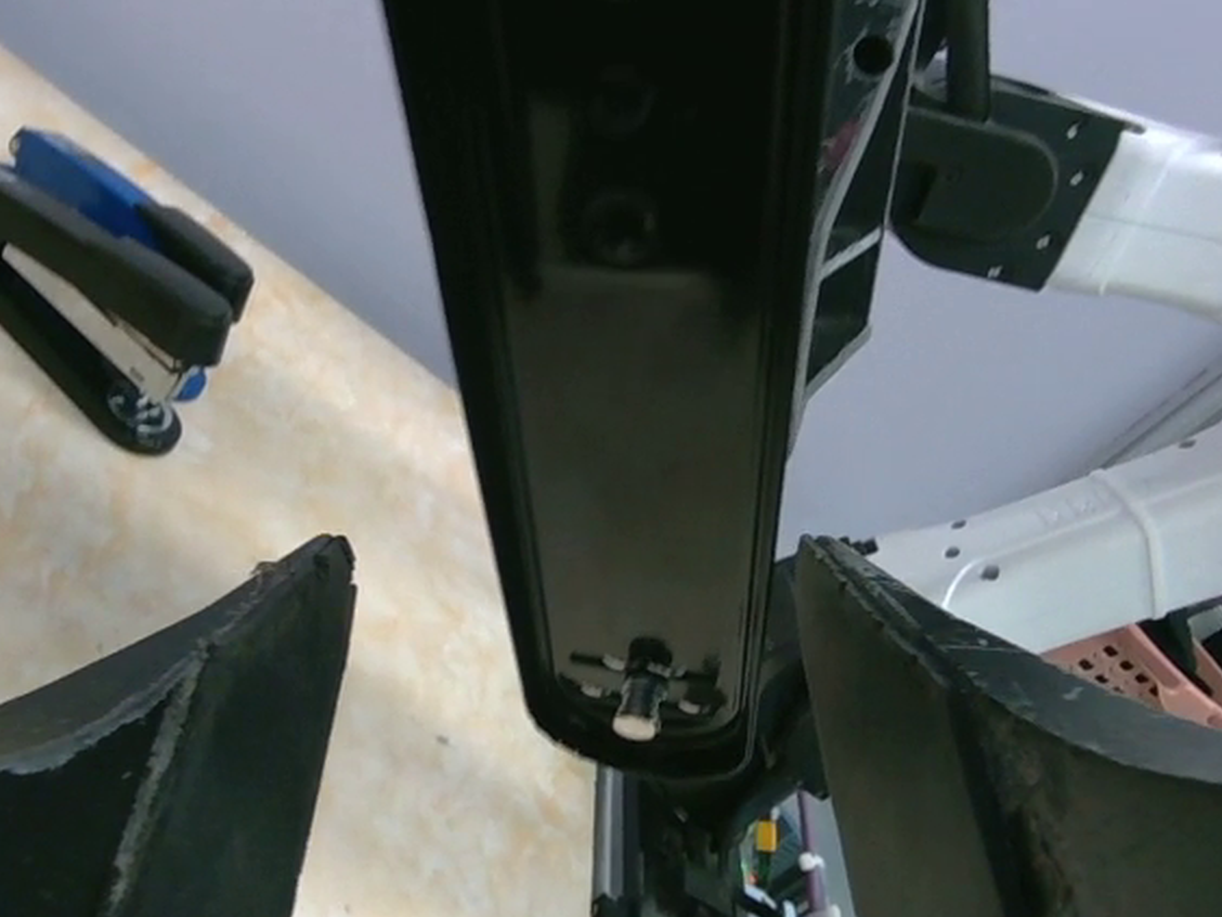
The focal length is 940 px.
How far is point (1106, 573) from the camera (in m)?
0.371
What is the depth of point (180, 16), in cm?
60.8
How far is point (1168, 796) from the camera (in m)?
0.056
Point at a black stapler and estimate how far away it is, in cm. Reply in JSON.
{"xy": [105, 280], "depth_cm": 37.8}
